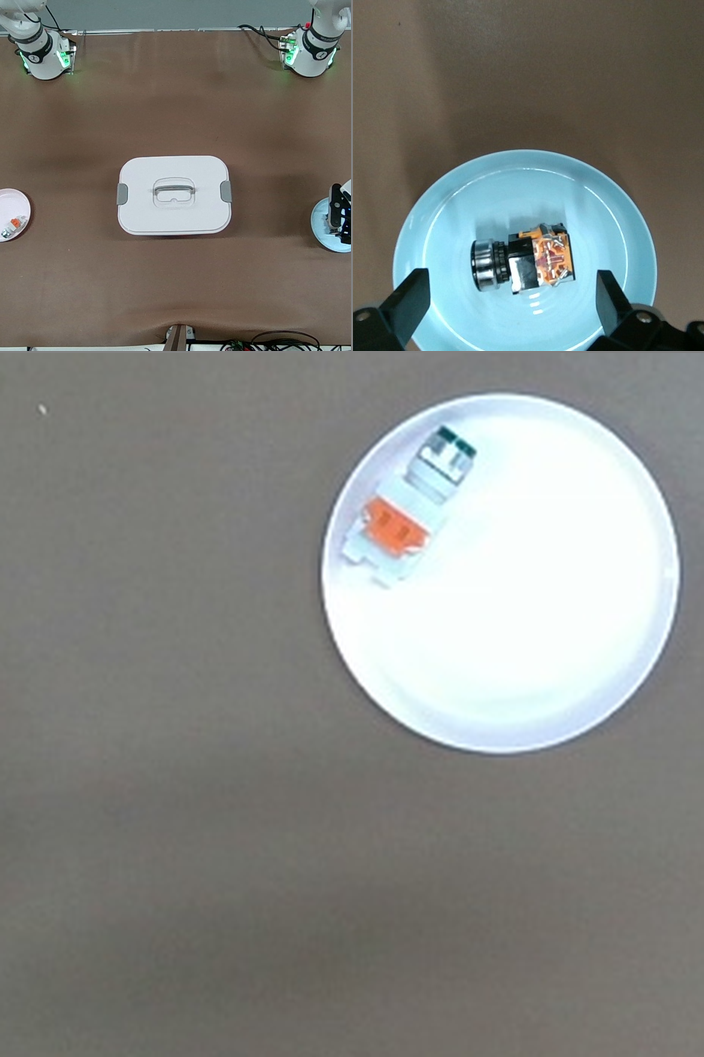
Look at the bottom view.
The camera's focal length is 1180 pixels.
Measure the width of the pale pink plate located at [557, 633] from the image.
[1] 11 centimetres
[2] 19 centimetres
2
